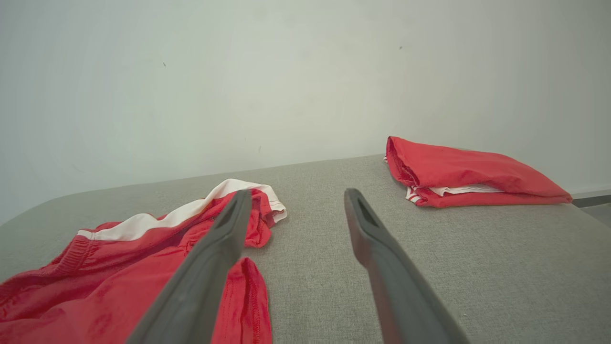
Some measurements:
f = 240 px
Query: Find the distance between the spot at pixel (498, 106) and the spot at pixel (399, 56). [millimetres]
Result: Roughly 289 mm in a straight line.
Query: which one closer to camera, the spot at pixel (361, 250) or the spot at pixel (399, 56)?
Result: The spot at pixel (361, 250) is closer.
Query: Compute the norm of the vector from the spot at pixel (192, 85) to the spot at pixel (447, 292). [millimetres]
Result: Roughly 658 mm in a straight line.
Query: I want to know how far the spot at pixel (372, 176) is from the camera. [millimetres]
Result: The spot at pixel (372, 176) sits about 396 mm away.
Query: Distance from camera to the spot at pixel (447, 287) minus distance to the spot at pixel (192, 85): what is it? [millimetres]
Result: Estimated -369 mm.
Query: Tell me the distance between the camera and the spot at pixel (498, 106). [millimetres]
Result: Approximately 575 mm.
